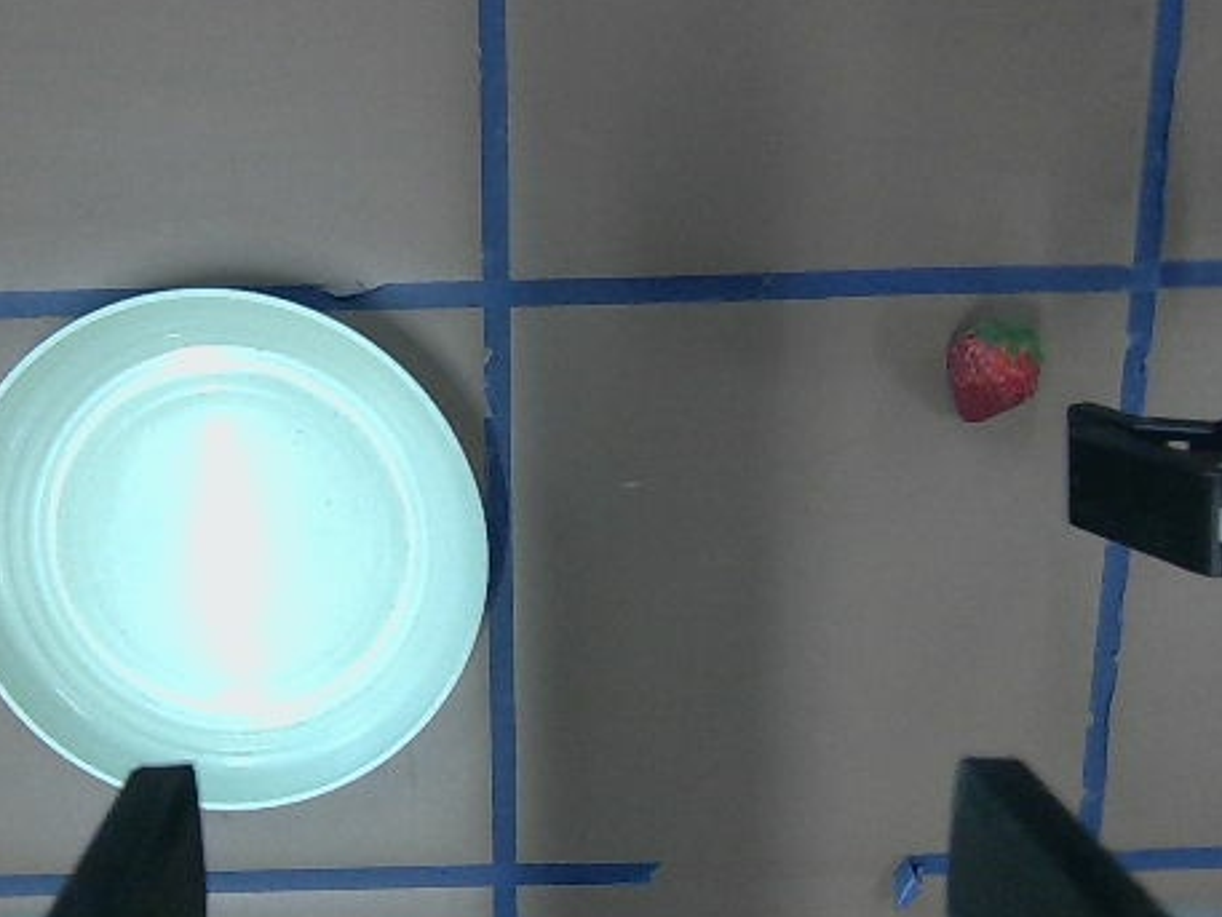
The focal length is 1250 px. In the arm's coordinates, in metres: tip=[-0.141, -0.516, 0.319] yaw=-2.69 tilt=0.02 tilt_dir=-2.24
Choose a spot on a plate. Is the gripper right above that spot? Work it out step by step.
Plate: pixel (215, 525)
Where the gripper would land: (519, 430)
Offset right in the picture: about -0.115 m
Offset up in the picture: about -0.033 m
Picture right, in the arm's axes = (cos(yaw), sin(yaw)) = (cos(-2.69), sin(-2.69)) = (-0.900, -0.436)
Picture up, in the arm's axes = (-sin(yaw), cos(yaw)) = (0.436, -0.900)
Move = offset right * picture right + offset up * picture up = -0.115 * (-0.900, -0.436) + (-0.033) * (0.436, -0.900) = (0.089, 0.080) m
Target = tip + move = (-0.141, -0.516) + (0.089, 0.080) = (-0.052, -0.436) m
Length of the move = sqrt(0.089^2 + 0.080^2) = 0.120 m
Lined up (within 0.02 m)? 0.120 >= 0.02, so no
